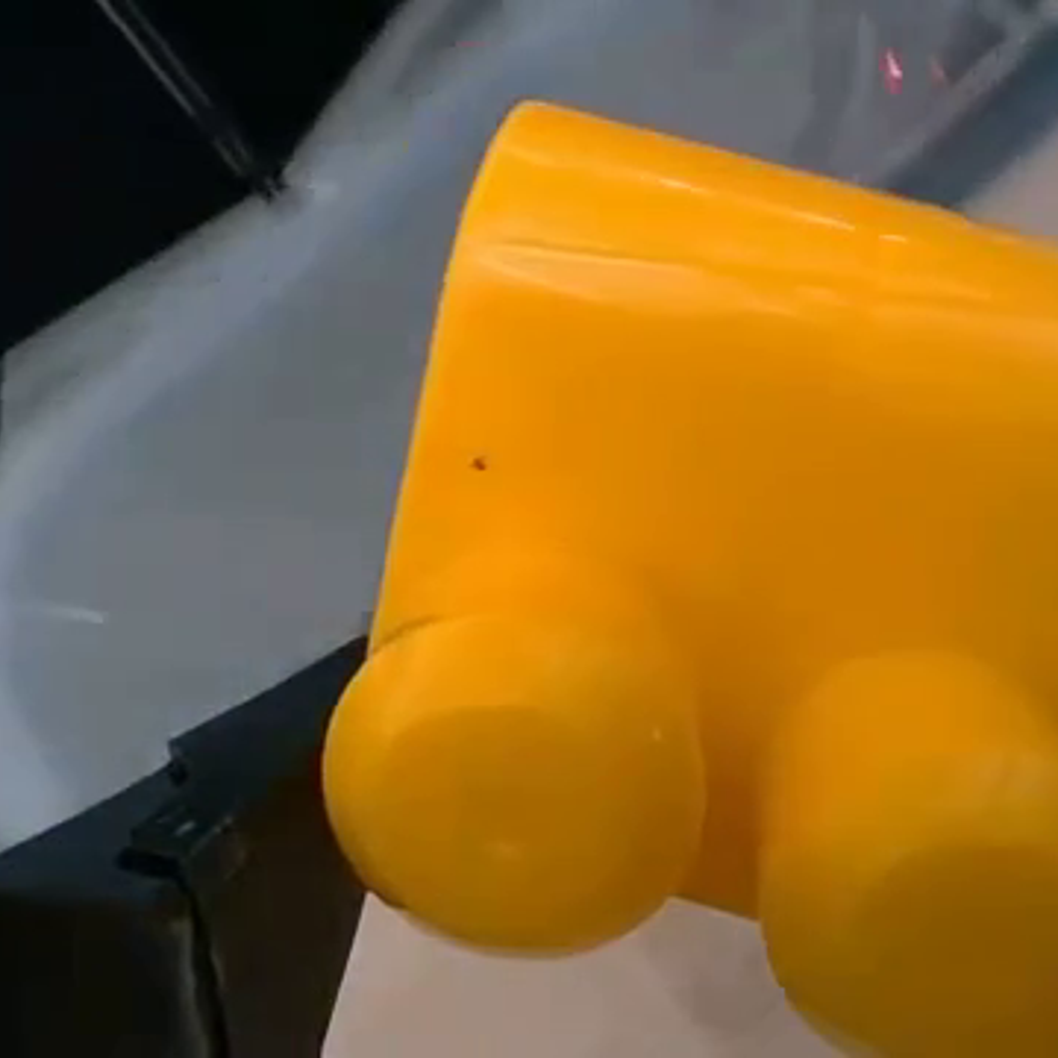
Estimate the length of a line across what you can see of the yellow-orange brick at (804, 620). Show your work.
Actual size ≈ 6.1 cm
Opposite edges: (728, 908), (915, 204)
Apparent size = √((915 − 728)² + (908 − 204)²) = 728 px
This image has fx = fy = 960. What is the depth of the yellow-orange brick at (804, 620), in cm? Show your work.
Depth = focal length × actual size ÷ apparent size = 960 × 6.1 ÷ 728 = 8.0 cm
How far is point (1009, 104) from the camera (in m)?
0.294
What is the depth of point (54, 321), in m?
1.351
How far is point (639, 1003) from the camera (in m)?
0.253
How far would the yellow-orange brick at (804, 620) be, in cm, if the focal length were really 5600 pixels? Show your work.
Depth = focal length × actual size ÷ apparent size = 5600 × 6.1 ÷ 728 = 46.9 cm
